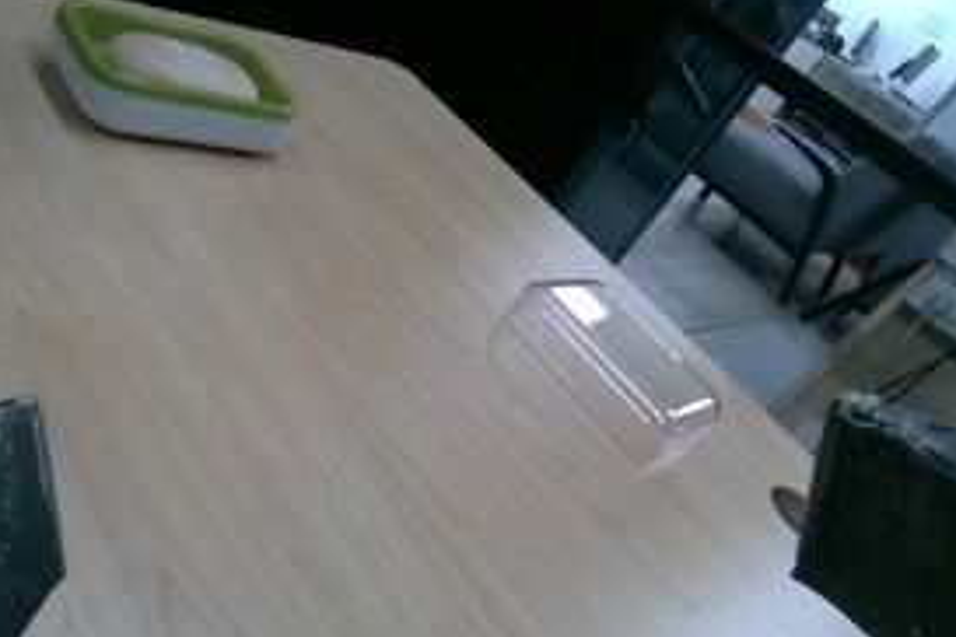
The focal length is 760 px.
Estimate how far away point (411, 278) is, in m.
0.451
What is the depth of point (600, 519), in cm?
36.1
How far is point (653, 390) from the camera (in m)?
0.426
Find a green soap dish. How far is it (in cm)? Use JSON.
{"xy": [159, 110], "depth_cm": 41.3}
